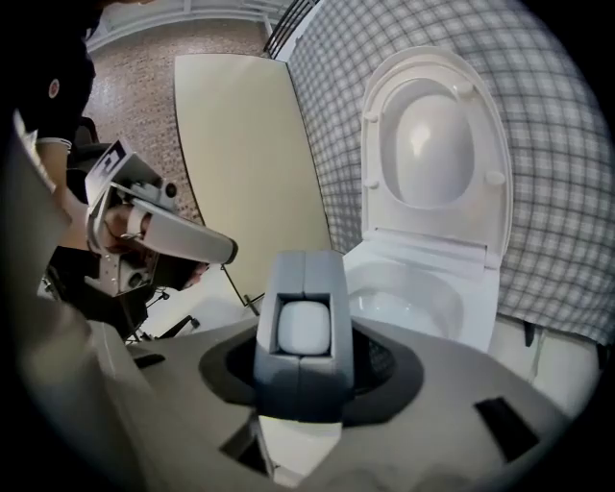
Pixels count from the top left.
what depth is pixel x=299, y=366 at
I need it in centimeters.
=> 5.6
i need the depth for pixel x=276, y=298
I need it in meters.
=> 0.075
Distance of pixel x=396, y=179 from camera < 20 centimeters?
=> No
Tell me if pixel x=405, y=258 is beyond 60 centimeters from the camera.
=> No
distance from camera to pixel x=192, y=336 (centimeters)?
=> 5.4
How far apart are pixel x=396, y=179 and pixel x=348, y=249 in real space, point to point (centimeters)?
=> 77.9
